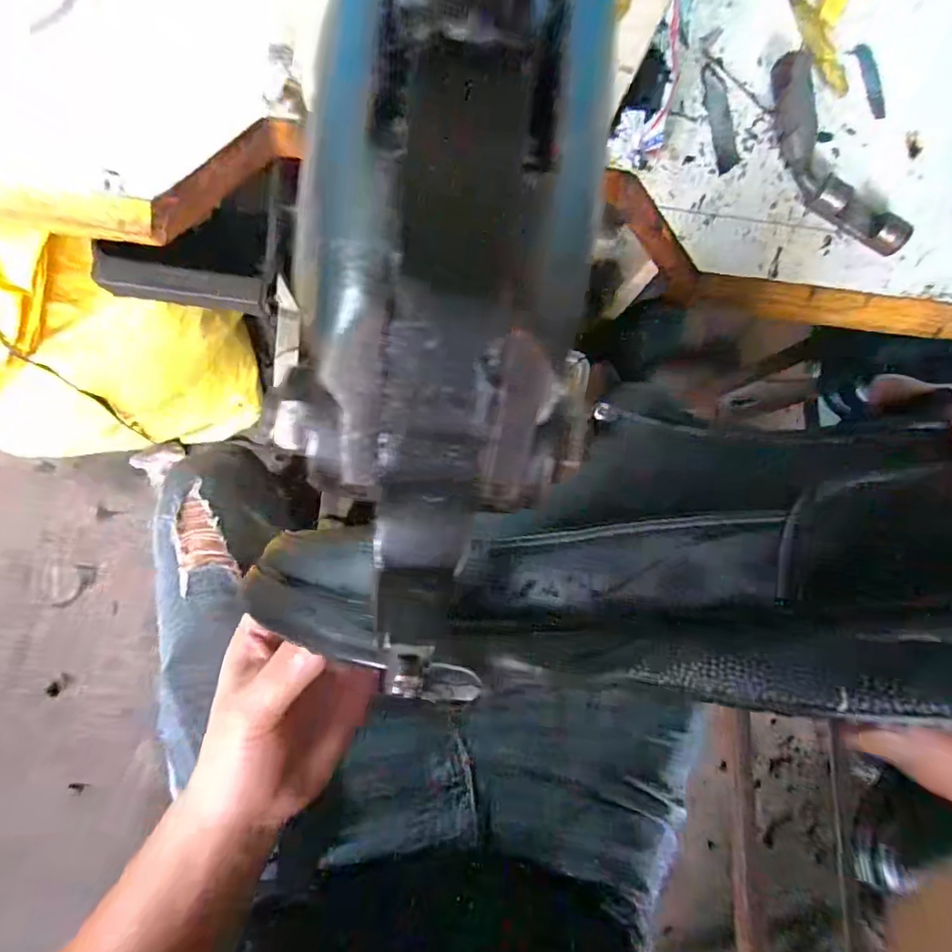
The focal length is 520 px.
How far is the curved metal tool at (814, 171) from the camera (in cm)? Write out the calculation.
Edge pixels: (775, 61), (892, 255)
True size across the line of sight ≈ 16.8 cm
Apparent size = √((892 − 775)² + (255 − 61)²) = 227 px
Distance from the camera = focal length × true size ÷ apparent size = 520 × 16.8 ÷ 227 = 38.5 cm
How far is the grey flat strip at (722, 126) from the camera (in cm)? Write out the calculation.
Edge pixels: (708, 62), (729, 171)
True size across the line of sight ≈ 8.4 cm
Apparent size = √((729 − 708)² + (171 − 62)²) = 111 px
Distance from the camera = focal length × true size ÷ apparent size = 520 × 8.4 ÷ 111 = 39.4 cm
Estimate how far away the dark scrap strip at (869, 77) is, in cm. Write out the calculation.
Edge pixels: (857, 44), (885, 117)
True size across the line of sight ≈ 6.2 cm
Apparent size = √((885 − 857)² + (117 − 44)²) = 78 px
Distance from the camera = focal length × true size ÷ apparent size = 520 × 6.2 ÷ 78 = 41.3 cm
